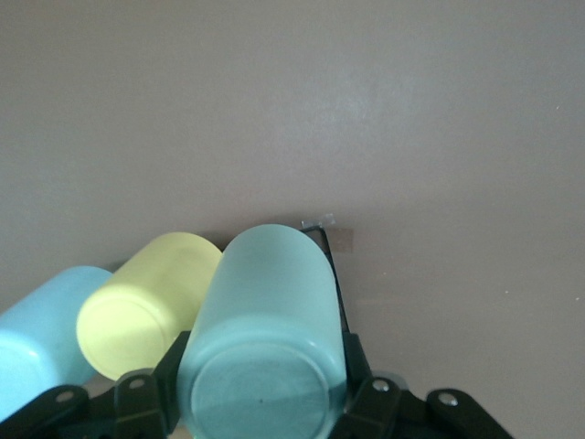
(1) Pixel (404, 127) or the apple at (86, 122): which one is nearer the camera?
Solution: Not found
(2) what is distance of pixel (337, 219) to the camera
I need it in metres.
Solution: 0.336 m
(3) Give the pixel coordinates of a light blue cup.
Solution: (37, 335)
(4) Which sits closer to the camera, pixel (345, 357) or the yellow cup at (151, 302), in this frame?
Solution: Pixel (345, 357)
